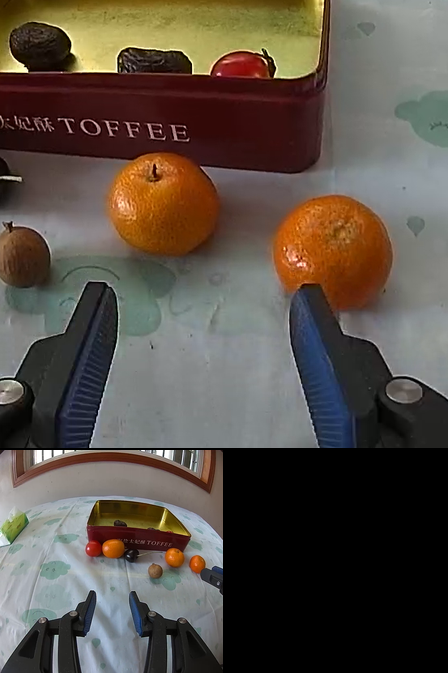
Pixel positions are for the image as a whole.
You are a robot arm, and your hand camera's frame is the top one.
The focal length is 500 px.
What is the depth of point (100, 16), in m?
0.32
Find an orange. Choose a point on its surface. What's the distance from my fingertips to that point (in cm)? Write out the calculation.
Where the fingertips would meet: at (208, 306), depth ≈ 12.9 cm
Orange: at (333, 252), depth ≈ 15.7 cm
Ahead = object depth − fingertip depth = 15.7 − 12.9 = 2.8 cm
Right of the fingertips ≈ 4.1 cm
Down from the fingertips ≈ -0.9 cm
Distance = √(ahead² + right² + down²) = √(2.8² + 4.1² + (-0.9)²) = 5.0 cm
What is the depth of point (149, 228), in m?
0.18
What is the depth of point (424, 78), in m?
0.25
